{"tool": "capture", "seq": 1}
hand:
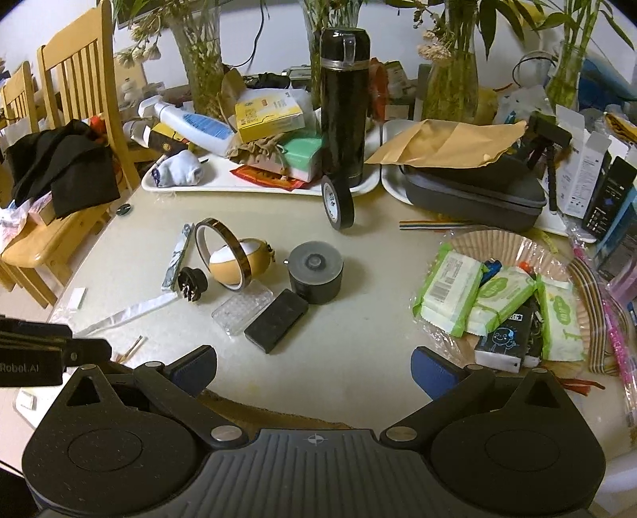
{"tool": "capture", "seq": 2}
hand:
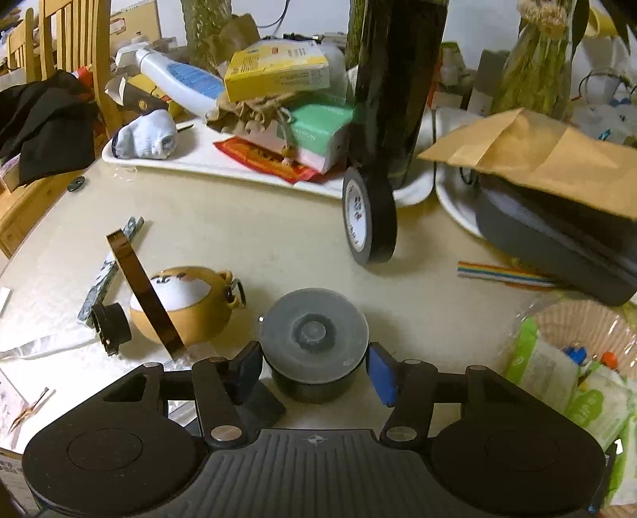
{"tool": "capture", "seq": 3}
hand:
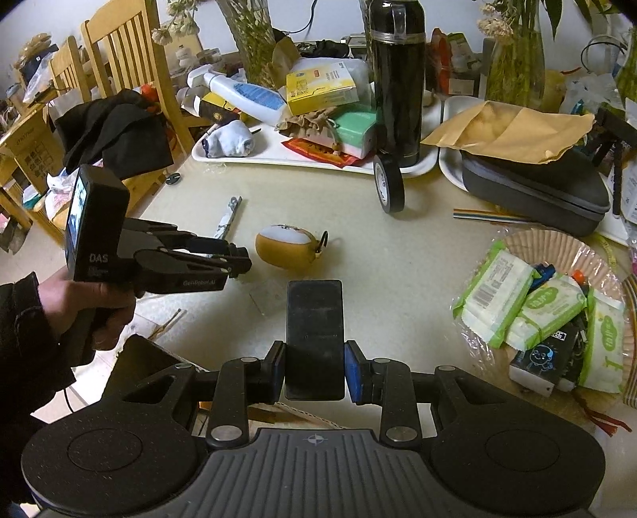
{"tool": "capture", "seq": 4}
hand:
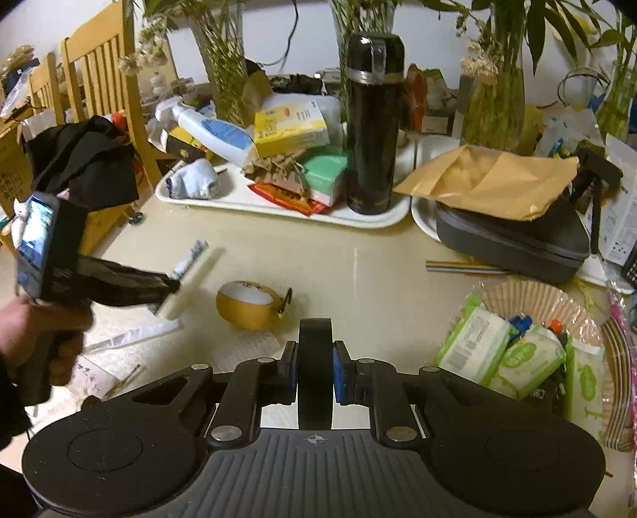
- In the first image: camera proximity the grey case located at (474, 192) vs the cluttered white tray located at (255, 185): The grey case.
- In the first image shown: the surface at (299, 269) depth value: 12.1 in.
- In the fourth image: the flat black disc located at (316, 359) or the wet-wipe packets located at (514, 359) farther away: The wet-wipe packets.
